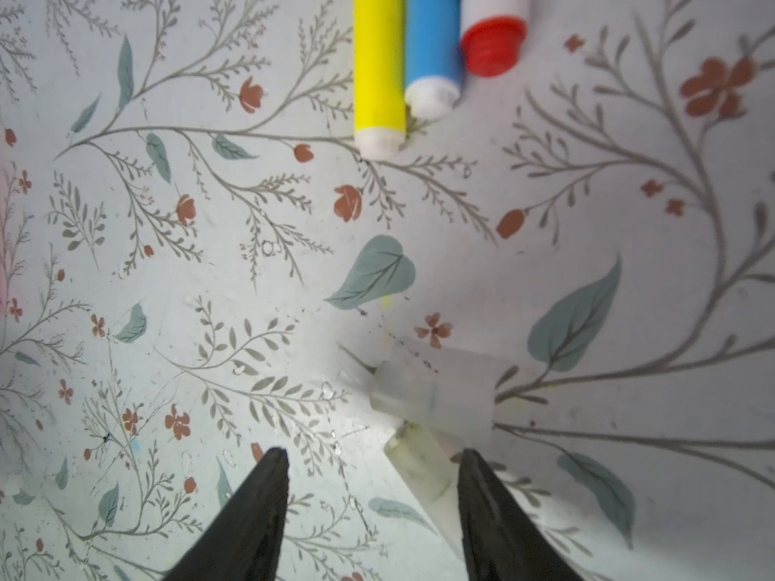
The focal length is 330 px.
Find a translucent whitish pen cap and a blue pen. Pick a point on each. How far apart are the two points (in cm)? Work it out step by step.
Translucent whitish pen cap: pixel (432, 95), depth ≈ 8.7 cm
Blue pen: pixel (439, 53), depth ≈ 8.4 cm
Gap across the image ≈ 0.8 cm
Depth gap = 8.7 − 8.4 = 0.3 cm
Total distance = √(gap across the image² + depth gap²) = √(0.8² + 0.3²) = 0.9 cm
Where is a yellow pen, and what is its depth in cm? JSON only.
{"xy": [371, 65], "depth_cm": 9.1}
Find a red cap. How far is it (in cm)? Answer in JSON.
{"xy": [490, 43], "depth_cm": 8.0}
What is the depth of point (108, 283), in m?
0.165
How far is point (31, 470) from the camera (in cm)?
21.4
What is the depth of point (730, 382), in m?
0.079
